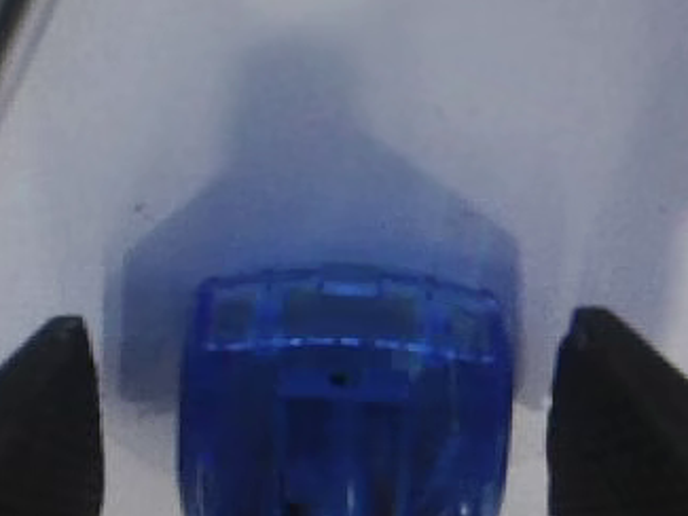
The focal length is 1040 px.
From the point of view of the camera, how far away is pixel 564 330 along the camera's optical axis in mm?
131

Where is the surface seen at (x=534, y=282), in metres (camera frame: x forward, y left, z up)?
(0.128, -0.023, -0.003)

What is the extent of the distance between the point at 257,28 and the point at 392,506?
5.6 cm

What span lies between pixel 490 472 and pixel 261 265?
0.035 meters

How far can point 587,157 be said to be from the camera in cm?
12.2

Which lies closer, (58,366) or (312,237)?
(58,366)

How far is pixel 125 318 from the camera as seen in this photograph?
129mm

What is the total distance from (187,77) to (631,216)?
0.055 meters

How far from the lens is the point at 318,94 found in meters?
0.119

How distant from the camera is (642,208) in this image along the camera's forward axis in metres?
0.125

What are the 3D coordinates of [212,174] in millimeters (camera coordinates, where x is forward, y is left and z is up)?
(122, 16, 10)

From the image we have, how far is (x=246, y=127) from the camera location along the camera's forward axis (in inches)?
4.72

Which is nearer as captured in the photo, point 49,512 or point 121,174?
point 49,512

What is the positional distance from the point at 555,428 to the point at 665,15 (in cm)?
4.8

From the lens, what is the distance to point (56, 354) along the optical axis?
104mm

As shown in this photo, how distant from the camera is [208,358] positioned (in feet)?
0.384

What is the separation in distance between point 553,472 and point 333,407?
26 millimetres

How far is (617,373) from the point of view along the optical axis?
103 millimetres

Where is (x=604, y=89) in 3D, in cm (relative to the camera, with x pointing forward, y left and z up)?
(11.9, -3.0, 1.9)

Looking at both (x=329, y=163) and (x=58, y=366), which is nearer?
(x=58, y=366)

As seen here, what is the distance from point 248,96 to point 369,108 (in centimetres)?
1.4
